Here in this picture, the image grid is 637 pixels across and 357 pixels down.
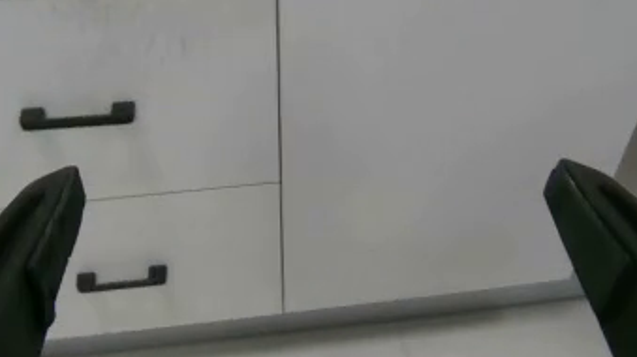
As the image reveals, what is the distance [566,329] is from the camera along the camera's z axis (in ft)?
2.937

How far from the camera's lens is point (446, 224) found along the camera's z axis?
0.731 m

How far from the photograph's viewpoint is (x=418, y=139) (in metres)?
0.648

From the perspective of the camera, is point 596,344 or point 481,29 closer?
point 481,29

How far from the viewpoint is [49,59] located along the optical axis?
1.704 ft

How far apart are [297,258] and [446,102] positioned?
24.5cm

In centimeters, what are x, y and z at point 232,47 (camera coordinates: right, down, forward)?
(-7.8, -11.5, 54.7)

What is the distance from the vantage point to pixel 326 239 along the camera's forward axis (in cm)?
70.8

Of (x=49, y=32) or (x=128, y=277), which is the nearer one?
(x=49, y=32)

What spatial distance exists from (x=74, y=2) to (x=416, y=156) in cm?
36.5

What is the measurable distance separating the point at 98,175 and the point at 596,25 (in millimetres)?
501

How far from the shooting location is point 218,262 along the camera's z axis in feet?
2.291

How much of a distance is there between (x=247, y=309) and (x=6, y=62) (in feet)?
1.308

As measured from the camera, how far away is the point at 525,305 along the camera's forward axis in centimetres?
92.5

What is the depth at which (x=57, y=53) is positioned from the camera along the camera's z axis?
20.37 inches

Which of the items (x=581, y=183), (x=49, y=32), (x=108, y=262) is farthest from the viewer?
(x=108, y=262)

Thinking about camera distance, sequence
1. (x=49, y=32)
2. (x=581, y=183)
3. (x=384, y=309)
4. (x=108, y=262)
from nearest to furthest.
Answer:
1. (x=581, y=183)
2. (x=49, y=32)
3. (x=108, y=262)
4. (x=384, y=309)

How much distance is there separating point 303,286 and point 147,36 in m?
0.364

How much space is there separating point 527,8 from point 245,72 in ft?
0.865

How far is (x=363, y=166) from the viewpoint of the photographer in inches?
25.74

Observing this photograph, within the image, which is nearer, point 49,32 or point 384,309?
point 49,32

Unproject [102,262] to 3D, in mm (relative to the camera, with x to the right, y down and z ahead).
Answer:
(-242, 93, 663)

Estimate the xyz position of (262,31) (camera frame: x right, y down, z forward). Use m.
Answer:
(-0.051, -0.128, 0.543)
